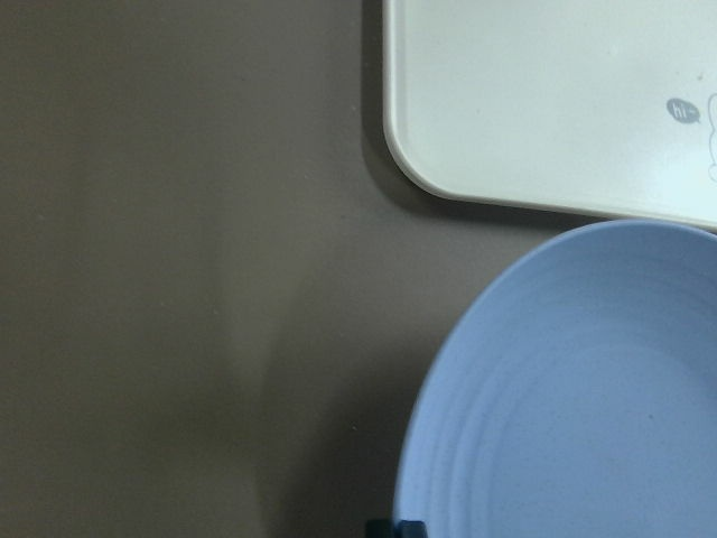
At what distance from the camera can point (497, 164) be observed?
258mm

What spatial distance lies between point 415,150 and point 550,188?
0.077m

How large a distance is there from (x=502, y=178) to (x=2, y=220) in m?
0.211

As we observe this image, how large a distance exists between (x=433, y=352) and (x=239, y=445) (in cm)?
8.9

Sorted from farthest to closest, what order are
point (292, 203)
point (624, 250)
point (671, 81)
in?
point (671, 81) > point (292, 203) > point (624, 250)

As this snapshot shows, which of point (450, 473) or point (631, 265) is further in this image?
point (631, 265)

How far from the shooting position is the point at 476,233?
9.75 inches

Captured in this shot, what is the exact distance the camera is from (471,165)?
25.2cm

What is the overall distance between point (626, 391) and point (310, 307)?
0.129 meters

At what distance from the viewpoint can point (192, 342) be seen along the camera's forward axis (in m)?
0.194

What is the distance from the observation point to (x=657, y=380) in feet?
0.680

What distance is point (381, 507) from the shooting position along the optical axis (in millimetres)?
207

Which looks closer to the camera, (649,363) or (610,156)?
(649,363)

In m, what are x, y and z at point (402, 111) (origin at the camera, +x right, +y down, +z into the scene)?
(0.020, -0.075, 0.245)

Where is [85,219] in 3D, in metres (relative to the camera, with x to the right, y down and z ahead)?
(-0.100, -0.019, 0.190)

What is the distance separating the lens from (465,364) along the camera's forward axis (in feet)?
0.579

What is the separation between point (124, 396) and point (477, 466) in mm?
126

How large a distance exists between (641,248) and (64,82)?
0.742 feet

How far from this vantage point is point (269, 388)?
0.659ft

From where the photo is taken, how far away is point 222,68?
0.719ft

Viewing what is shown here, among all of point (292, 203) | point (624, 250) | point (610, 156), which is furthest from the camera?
point (610, 156)

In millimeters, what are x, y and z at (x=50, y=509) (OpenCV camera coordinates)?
(-101, 77, 169)

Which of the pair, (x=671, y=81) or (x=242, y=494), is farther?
(x=671, y=81)
